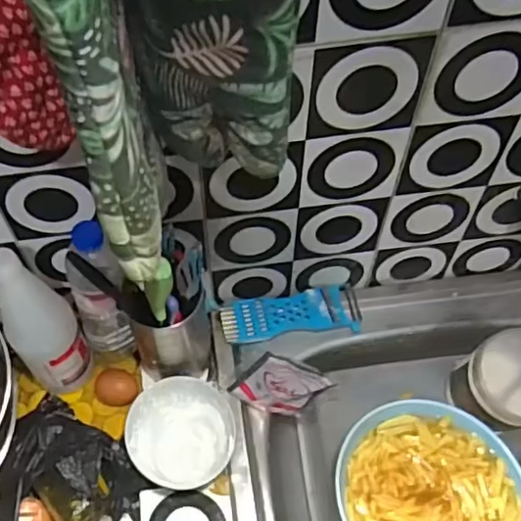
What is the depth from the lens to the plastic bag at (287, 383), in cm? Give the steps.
Opposite edges: (229, 390), (333, 383)
Physical size across the view ≈ 11.4 cm
Apparent size = √((333 − 229)² + (390 − 383)²) = 104 px
Focal length ≈ 600 px
Depth = focal length × physical size / apparent size = 600 × 11.4 / 104 = 65.8 cm
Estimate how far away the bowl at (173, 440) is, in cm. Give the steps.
Opposite edges: (179, 376), (179, 490)
Physical size across the view ≈ 12.7 cm
Apparent size = 490 − 376 = 114 px
Depth = focal length × physical size / apparent size = 600 × 12.7 / 114 = 66.8 cm
